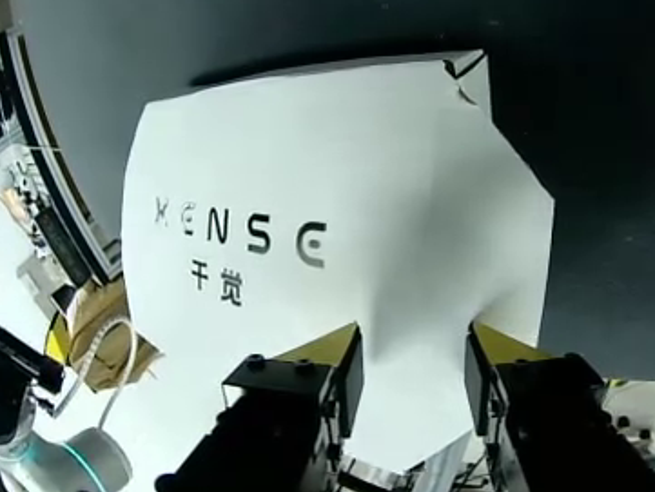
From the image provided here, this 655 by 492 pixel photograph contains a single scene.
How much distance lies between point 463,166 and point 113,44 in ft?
1.047

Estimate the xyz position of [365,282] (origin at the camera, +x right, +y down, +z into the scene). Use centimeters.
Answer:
(1.3, 1.3, 13.7)

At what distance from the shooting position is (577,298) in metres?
0.165

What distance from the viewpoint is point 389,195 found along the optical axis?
12.6 cm

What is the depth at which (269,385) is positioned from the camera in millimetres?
88

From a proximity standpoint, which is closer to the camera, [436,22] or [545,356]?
[545,356]

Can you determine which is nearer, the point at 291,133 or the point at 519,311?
the point at 519,311

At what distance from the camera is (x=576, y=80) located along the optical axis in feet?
0.350

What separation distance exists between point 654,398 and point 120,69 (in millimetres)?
1983

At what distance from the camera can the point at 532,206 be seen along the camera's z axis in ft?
0.358

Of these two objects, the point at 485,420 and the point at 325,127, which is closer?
the point at 485,420

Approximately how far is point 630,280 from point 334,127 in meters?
0.155

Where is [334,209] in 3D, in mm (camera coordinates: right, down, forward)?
(3, -13, 137)

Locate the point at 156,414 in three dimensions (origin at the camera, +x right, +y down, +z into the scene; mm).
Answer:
(-1541, 1467, 2858)

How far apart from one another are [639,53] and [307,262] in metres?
0.147

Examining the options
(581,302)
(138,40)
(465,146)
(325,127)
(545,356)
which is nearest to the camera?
(545,356)

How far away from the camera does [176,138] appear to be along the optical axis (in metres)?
0.185

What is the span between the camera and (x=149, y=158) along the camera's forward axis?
8.12 inches

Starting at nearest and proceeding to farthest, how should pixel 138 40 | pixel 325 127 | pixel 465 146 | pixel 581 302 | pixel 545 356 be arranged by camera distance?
pixel 545 356 < pixel 465 146 < pixel 325 127 < pixel 581 302 < pixel 138 40

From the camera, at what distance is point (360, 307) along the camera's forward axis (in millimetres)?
139

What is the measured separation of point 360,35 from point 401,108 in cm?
5.6

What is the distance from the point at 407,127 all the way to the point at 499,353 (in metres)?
0.075

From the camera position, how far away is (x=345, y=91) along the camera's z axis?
0.410ft
